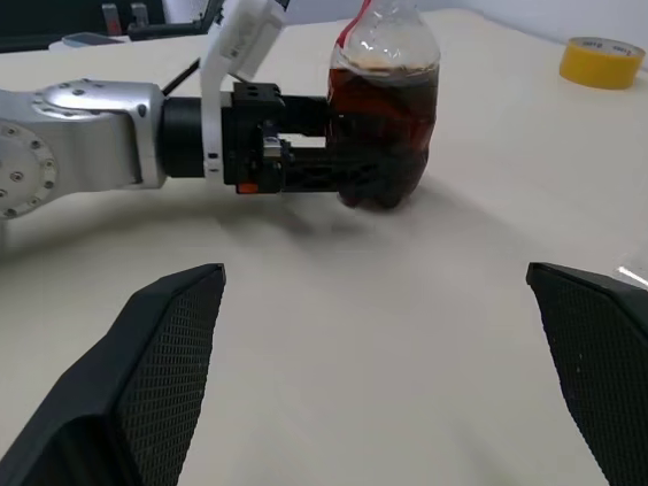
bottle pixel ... (383, 109)
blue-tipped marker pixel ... no blue-tipped marker in view
